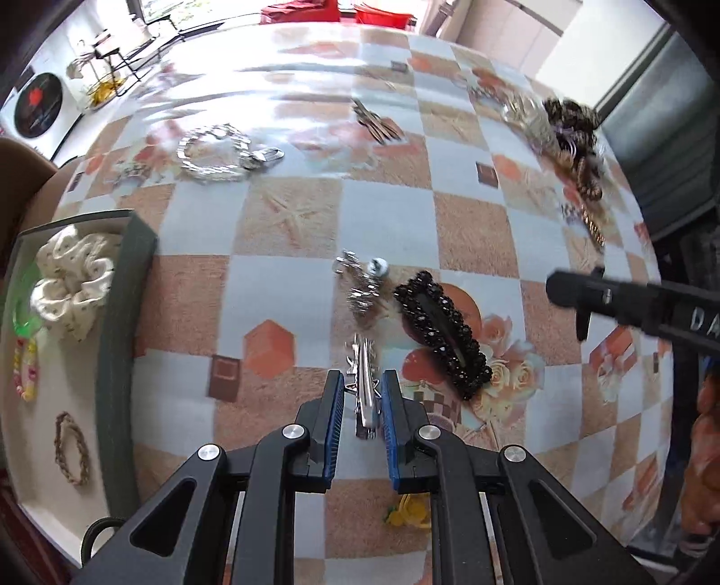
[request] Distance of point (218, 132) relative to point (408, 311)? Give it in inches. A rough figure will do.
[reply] Around 9 inches
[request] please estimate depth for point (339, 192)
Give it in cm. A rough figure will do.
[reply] Around 18 centimeters
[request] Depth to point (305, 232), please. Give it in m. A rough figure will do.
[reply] Around 0.17 meters
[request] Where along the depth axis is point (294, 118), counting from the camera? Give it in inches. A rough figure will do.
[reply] Around 8 inches
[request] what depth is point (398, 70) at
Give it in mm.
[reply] Around 227 millimeters
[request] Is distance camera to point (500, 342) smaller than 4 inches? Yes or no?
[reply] No
